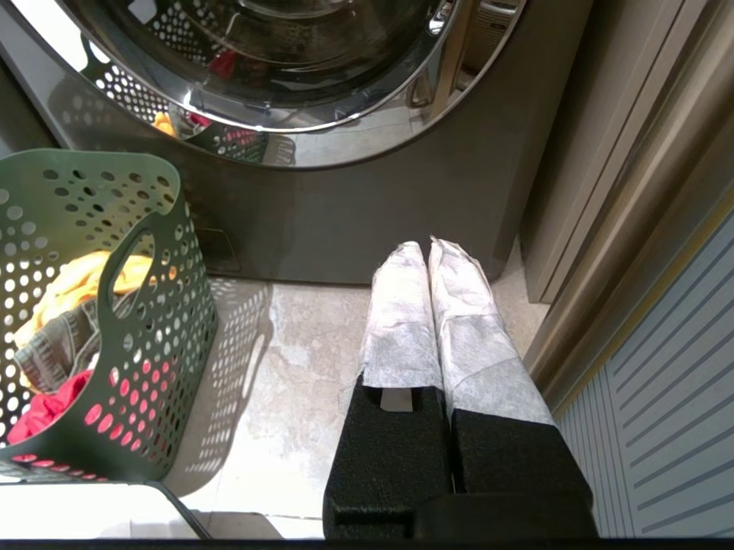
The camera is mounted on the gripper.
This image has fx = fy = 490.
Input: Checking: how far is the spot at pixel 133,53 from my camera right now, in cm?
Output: 55.1 centimetres
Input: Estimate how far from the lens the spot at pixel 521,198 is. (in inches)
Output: 28.2 inches
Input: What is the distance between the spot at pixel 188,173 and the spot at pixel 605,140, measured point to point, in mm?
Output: 548 millimetres
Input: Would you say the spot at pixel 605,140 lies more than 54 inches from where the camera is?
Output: No
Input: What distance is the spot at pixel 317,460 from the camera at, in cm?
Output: 73.3 centimetres
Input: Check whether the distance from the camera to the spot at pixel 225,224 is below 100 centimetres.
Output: Yes
